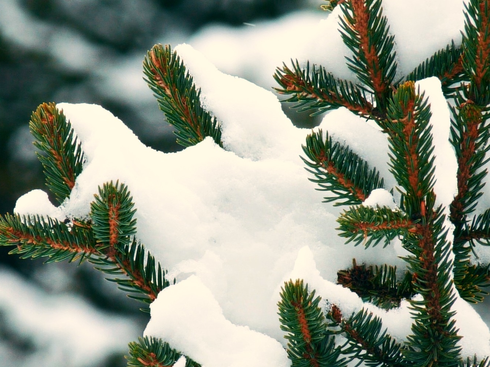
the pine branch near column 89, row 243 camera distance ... 350 millimetres
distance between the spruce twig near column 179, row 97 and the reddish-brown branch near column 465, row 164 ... 167 millimetres
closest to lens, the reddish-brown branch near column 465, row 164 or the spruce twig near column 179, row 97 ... The reddish-brown branch
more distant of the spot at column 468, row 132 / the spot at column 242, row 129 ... The spot at column 242, row 129
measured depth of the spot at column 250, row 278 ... 354 millimetres
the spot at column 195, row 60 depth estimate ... 403 millimetres
